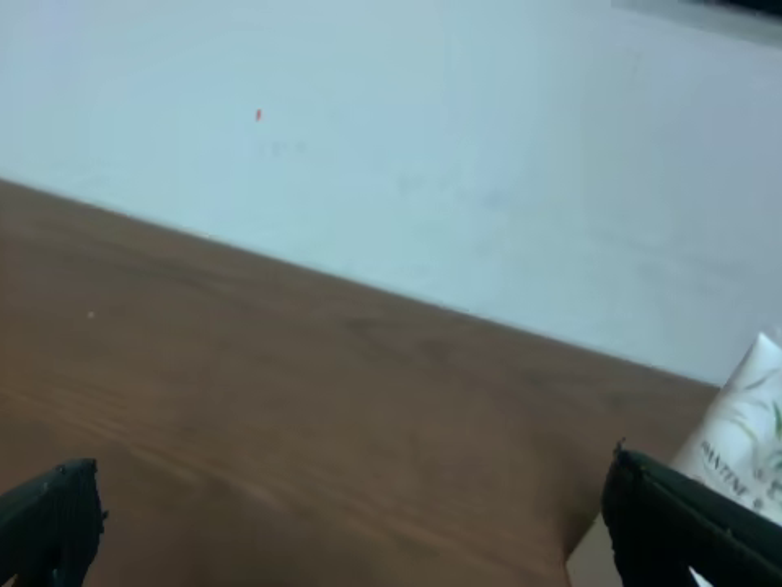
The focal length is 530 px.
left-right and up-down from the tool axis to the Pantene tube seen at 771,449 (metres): right: 0.202; down: 0.101
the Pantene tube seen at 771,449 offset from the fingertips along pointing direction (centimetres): 11.8
